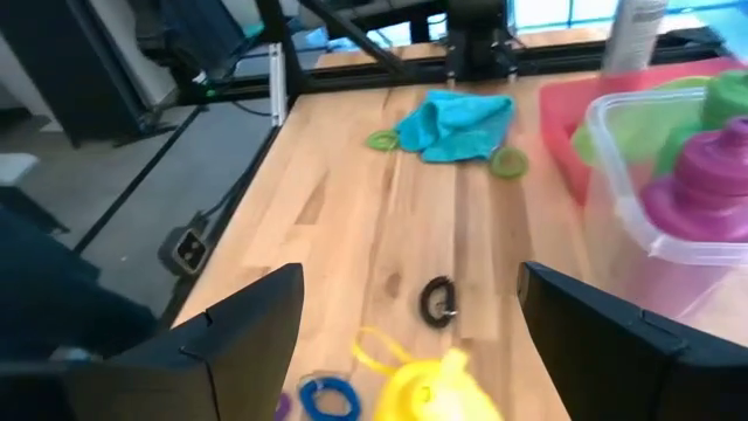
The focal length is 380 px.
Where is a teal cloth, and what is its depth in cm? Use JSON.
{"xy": [456, 128], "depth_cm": 57.2}
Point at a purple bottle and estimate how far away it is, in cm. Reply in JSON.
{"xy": [694, 200], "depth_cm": 24.3}
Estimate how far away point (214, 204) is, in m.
0.55
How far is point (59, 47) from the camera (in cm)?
224.4
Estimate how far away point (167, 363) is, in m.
0.06
